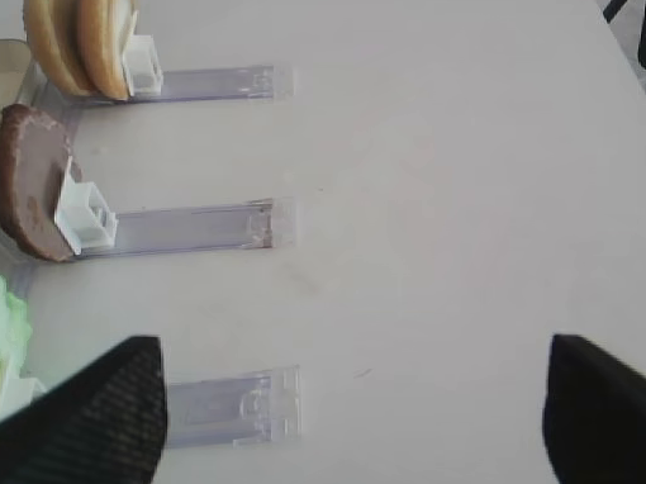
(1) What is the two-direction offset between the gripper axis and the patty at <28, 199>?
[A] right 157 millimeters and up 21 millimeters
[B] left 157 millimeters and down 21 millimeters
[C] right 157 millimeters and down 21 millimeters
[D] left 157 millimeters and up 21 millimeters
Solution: [B] left 157 millimeters and down 21 millimeters
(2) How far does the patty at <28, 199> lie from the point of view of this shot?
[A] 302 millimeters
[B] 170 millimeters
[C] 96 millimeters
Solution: [A] 302 millimeters
